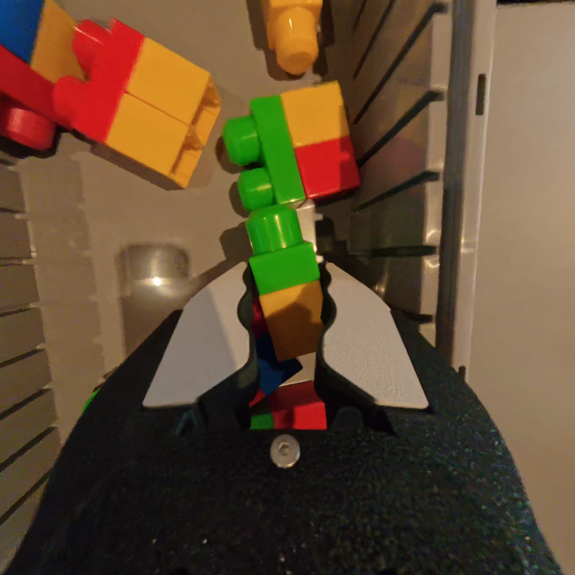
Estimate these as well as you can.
What's the z-distance of pixel 61,309 from the camera? -> around 7.1 inches
How much distance separates the camera from pixel 136,251? -> around 7.1 inches
Which is at less depth: pixel 284,187 or the grey ribbed bin at 460,217? -> the grey ribbed bin at 460,217
Does the camera see pixel 294,334 at a greater distance than pixel 101,290? (Y/N) -> N
